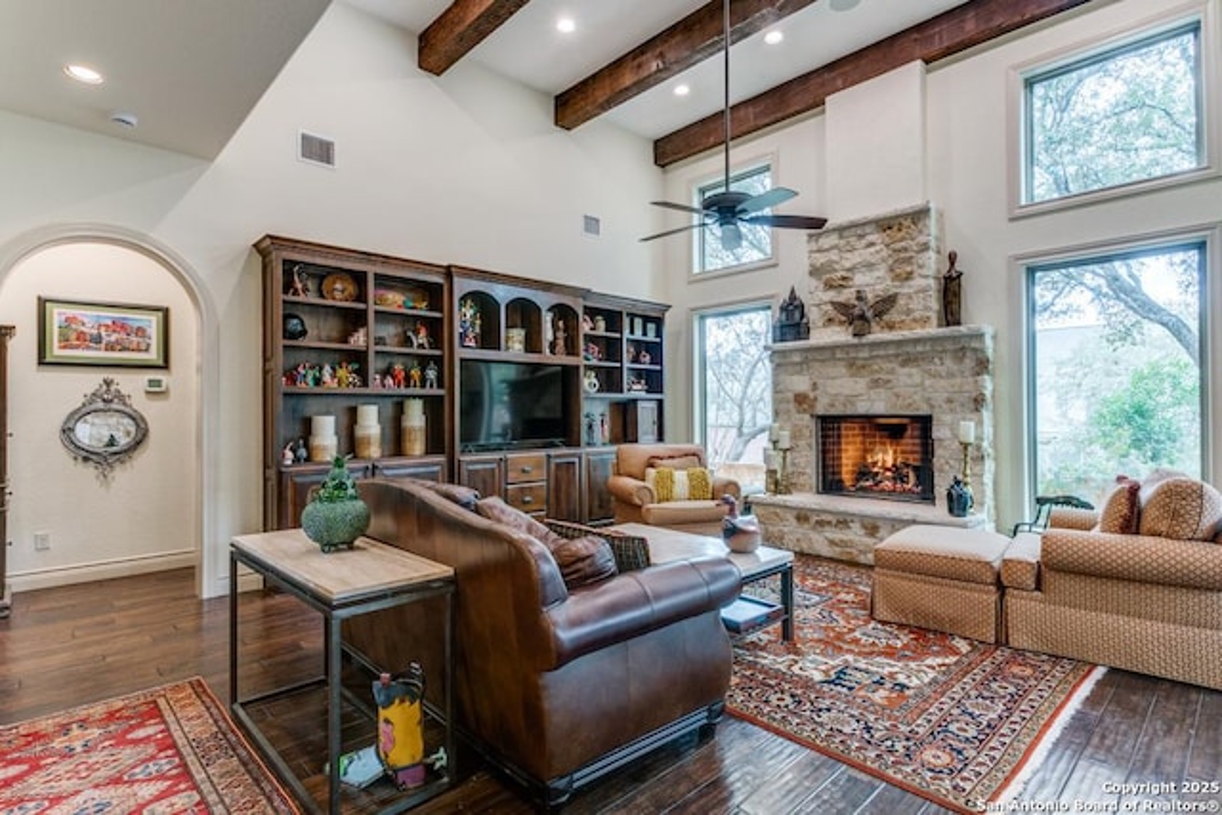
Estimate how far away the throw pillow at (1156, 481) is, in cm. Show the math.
Endpoints: (1139, 503), (1186, 473)
Real size: about 30.3 cm
Size in the image = sqrt((1186 - 1139)^2 + (503 - 473)^2) = 56 px
Focal length: about 620 px
Distance = focal length * real size / size in the image = 620 * 30.3 / 56 = 335.5 cm
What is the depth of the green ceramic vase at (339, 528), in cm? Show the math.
Endpoints: (301, 524), (369, 524)
Real size: about 27.3 cm
Size in the image = 369 - 301 = 68 px
Distance = focal length * real size / size in the image = 620 * 27.3 / 68 = 248.9 cm
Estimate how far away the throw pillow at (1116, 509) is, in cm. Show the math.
Endpoints: (1121, 477), (1121, 534)
Real size: about 29.4 cm
Size in the image = 534 - 477 = 57 px
Distance = focal length * real size / size in the image = 620 * 29.4 / 57 = 319.8 cm
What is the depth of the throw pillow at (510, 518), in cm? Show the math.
Endpoints: (478, 500), (550, 539)
Real size: about 32.1 cm
Size in the image = sqrt((550 - 478)^2 + (539 - 500)^2) = 82 px
Distance = focal length * real size / size in the image = 620 * 32.1 / 82 = 242.7 cm
